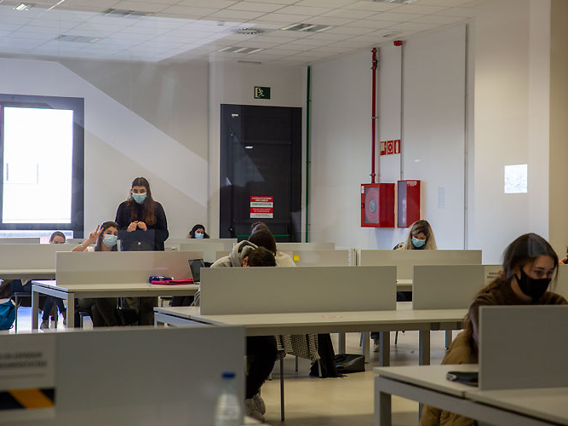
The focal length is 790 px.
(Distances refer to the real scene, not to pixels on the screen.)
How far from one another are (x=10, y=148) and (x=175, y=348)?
20.6ft

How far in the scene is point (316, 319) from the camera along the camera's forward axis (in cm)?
405

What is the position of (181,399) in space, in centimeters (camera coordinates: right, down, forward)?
(-22, 39, 168)

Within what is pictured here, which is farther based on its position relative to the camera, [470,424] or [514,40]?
[514,40]

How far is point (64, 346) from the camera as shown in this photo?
1.61 meters

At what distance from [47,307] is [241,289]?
119 inches

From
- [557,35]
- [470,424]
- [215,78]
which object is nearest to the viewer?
[470,424]

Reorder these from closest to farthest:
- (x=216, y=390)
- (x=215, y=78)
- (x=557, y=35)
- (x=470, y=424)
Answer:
(x=216, y=390) → (x=470, y=424) → (x=557, y=35) → (x=215, y=78)

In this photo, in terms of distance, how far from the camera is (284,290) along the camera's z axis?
4441 mm

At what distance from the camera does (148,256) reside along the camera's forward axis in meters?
6.10

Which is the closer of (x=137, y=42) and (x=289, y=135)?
(x=137, y=42)

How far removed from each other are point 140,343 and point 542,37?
6821 mm

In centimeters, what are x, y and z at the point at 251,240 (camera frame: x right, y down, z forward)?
(-20, 18, 503)

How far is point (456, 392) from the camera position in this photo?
2.23 meters

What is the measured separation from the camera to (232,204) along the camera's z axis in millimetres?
9149

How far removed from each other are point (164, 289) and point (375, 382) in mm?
3209

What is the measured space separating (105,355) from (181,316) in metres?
2.52

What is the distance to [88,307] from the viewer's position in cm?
608

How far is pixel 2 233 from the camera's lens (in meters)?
8.27

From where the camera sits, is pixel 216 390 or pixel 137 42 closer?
pixel 216 390

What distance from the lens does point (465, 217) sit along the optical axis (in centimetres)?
886

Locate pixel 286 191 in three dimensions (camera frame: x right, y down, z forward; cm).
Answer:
(3, -27, 1003)

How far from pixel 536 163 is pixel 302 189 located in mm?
3446
